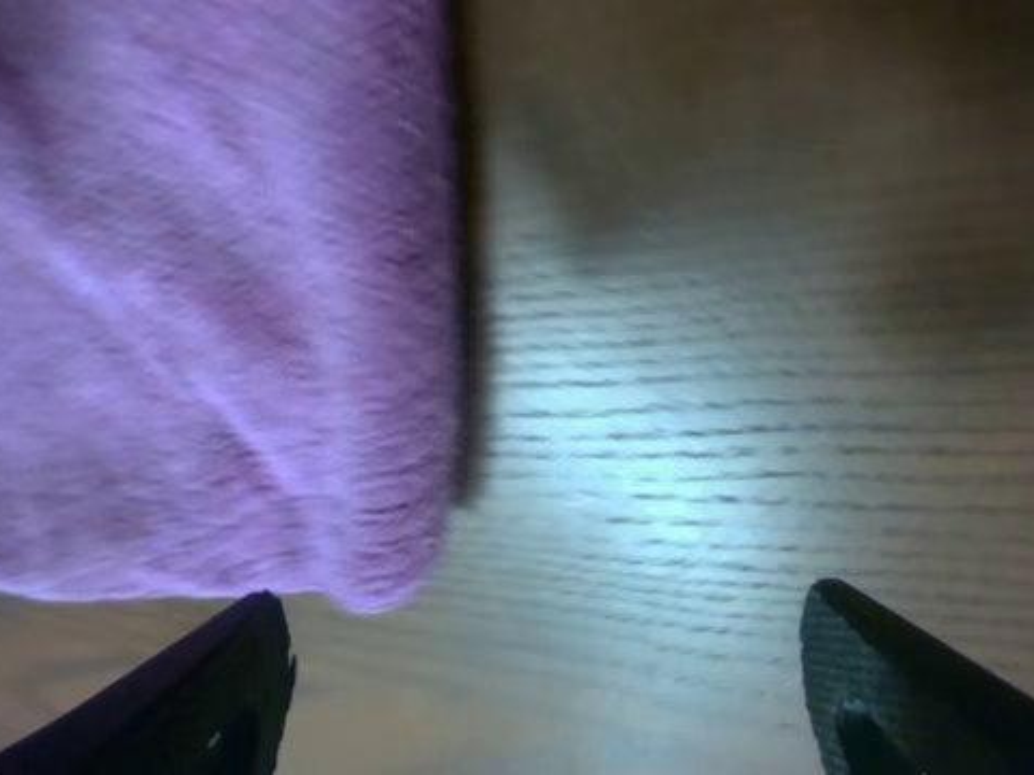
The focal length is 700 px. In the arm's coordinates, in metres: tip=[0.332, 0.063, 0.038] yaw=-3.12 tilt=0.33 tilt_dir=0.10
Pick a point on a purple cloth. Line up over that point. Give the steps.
Purple cloth: at (156, 336)
Where the gripper would land: (617, 448)
Gap right in the picture: about -0.113 m
Gap up in the picture: about 0.010 m
Picture right, in the arm's axes = (cos(yaw), sin(yaw)) = (cos(-3.12), sin(-3.12)) = (-1.000, -0.022)
Picture up, in the arm's axes = (-sin(yaw), cos(yaw)) = (0.022, -1.000)
Move = gap right * picture right + gap up * picture up = -0.113 * (-1.000, -0.022) + 0.010 * (0.022, -1.000) = (0.113, -0.008) m
Target = tip + move = (0.332, 0.063) + (0.113, -0.008) = (0.445, 0.055) m
Distance to move = sqrt(0.113^2 + (-0.008)^2) = 0.113 m
Lined up before moving (within 0.02 m)? 0.113 >= 0.02, so no
